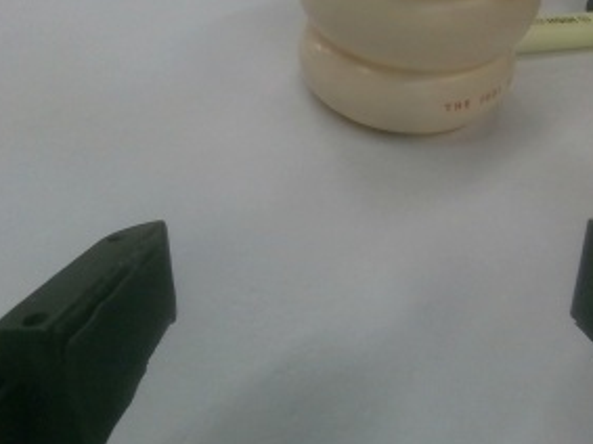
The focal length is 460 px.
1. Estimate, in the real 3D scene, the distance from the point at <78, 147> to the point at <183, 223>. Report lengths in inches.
~2.6 inches
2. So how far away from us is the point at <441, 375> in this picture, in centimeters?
~13.5 centimeters
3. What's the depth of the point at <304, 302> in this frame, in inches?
~6.0 inches
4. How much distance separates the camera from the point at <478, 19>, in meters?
~0.159 meters
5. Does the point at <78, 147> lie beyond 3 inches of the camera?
yes
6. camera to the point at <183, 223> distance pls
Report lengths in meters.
~0.175 meters
